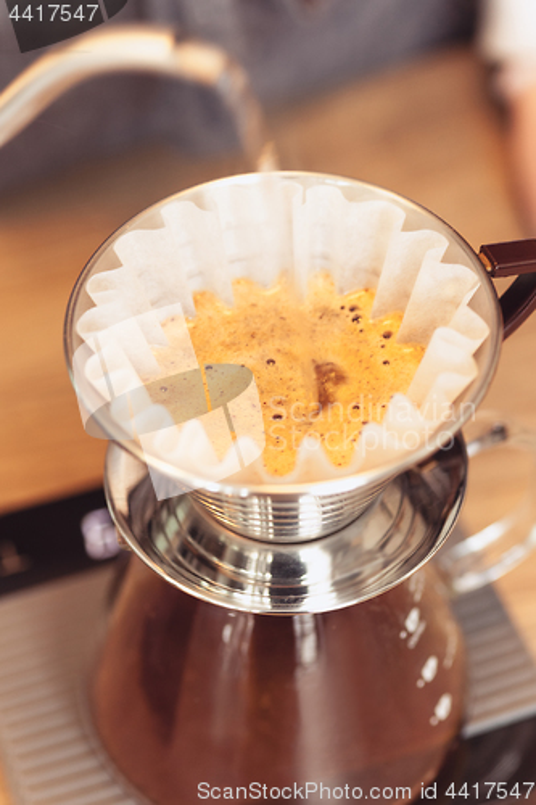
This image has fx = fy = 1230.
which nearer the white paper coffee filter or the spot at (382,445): the spot at (382,445)
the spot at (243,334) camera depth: 341 mm
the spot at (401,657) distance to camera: 357 mm
